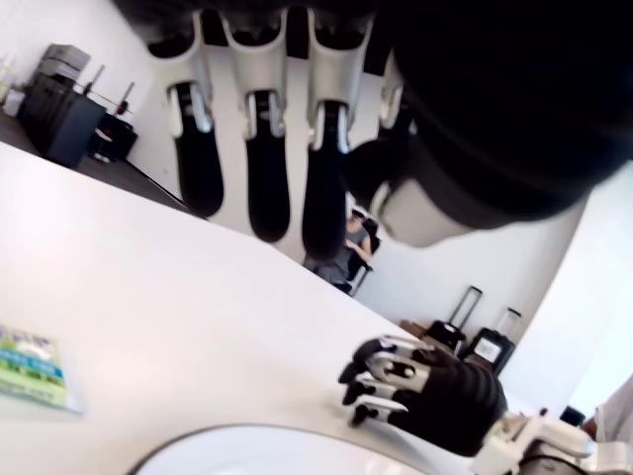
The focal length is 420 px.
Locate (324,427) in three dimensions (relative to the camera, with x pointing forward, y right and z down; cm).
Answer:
(24.3, 0.7, 11.9)

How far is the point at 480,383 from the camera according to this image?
21.8 cm

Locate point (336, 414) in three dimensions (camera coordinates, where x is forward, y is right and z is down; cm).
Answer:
(26.8, 1.5, 12.1)

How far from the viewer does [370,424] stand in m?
0.275

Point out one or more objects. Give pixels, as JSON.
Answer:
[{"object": "plastic packet", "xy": [30, 367]}]

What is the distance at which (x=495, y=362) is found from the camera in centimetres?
339.1

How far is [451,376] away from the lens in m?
0.224

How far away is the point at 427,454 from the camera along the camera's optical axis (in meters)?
0.262

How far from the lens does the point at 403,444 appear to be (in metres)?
0.264

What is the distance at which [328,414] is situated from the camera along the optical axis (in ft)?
0.864

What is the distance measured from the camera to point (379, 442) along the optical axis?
9.91 inches
